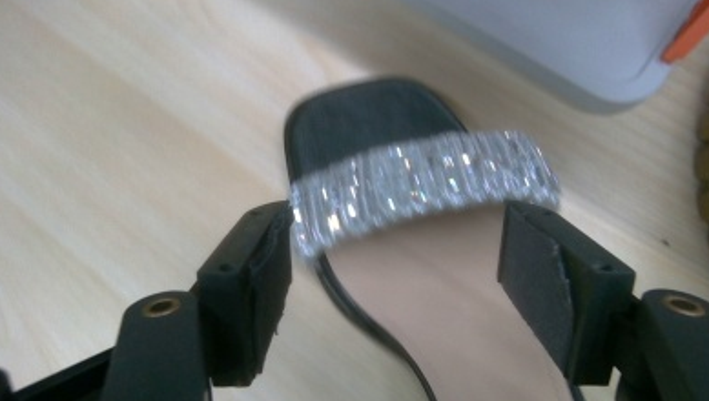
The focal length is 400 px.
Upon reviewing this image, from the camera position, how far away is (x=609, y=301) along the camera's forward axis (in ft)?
0.22

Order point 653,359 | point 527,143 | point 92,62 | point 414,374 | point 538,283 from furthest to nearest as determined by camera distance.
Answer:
point 92,62, point 414,374, point 527,143, point 538,283, point 653,359

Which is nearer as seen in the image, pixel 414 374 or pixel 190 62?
pixel 414 374

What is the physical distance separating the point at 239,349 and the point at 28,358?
17.4 centimetres

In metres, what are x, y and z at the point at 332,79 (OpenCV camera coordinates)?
(-0.011, -0.059, 0.194)

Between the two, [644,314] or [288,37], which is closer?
[644,314]

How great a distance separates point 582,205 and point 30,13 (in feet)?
0.99

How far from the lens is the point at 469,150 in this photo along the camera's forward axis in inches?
5.19

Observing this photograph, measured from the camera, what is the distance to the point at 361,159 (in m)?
0.14

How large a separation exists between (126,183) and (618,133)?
0.23 metres

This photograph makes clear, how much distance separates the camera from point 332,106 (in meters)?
0.17

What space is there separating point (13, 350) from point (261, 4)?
20.3 cm

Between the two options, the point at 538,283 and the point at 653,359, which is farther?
the point at 538,283

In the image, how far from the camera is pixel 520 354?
0.16 meters

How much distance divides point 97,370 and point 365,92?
0.468 ft

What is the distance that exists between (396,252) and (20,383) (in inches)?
7.00

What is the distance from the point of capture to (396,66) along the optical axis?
0.19 meters

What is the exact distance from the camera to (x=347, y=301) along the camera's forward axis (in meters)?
0.17

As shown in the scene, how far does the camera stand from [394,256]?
0.17 meters

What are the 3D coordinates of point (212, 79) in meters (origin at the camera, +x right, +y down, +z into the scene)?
(-0.072, -0.061, 0.200)

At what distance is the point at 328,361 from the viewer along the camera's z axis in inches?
6.59

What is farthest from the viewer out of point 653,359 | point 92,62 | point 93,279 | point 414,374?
point 92,62

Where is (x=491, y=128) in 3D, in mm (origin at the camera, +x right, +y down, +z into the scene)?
(63, -33, 182)
